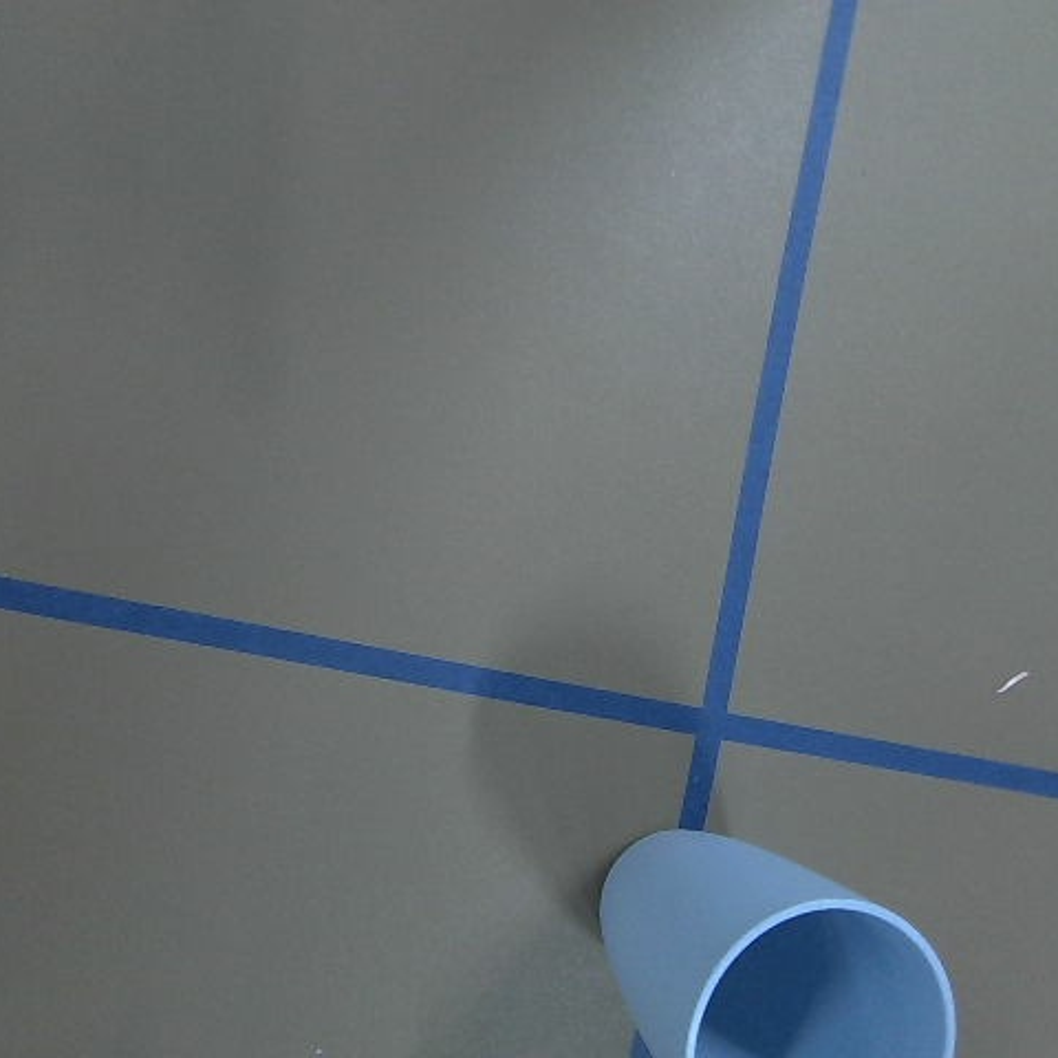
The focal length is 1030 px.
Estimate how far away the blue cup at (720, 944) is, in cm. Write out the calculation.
Actual size ≈ 9.7 cm
Edge pixels: (607, 944), (929, 944)
Size in pixels = 929 − 607 = 322 px
Distance = focal length × actual size / size in pixels = 1030 × 9.7 / 322 = 31.0 cm
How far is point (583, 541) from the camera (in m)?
0.360
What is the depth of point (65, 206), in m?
0.326
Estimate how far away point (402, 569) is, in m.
0.348
